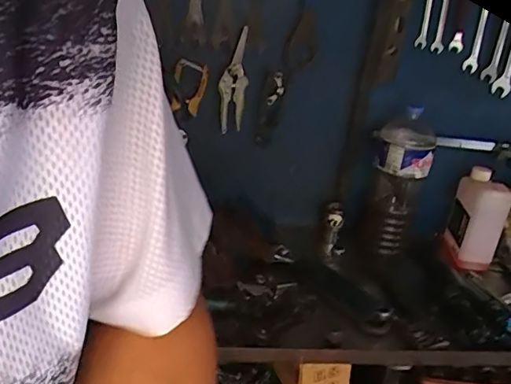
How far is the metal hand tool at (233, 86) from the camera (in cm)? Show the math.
Edges: (240, 36), (239, 130)
Actual size parallel to the image plane ≈ 17.0 cm
Size in pixels = √((240 - 239)² + (130 - 36)²) = 94 px
Focal length ≈ 530 px
Distance = focal length × actual size / size in pixels = 530 × 17.0 / 94 = 95.9 cm
